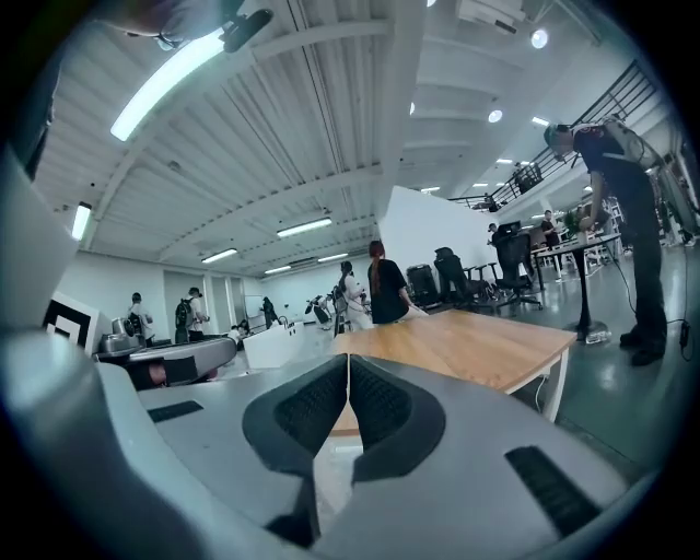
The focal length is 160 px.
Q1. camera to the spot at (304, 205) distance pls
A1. Roughly 312.5 cm from the viewpoint.

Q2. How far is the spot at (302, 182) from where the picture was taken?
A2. 243.3 cm, roughly.

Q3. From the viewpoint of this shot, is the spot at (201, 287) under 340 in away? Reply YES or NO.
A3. YES

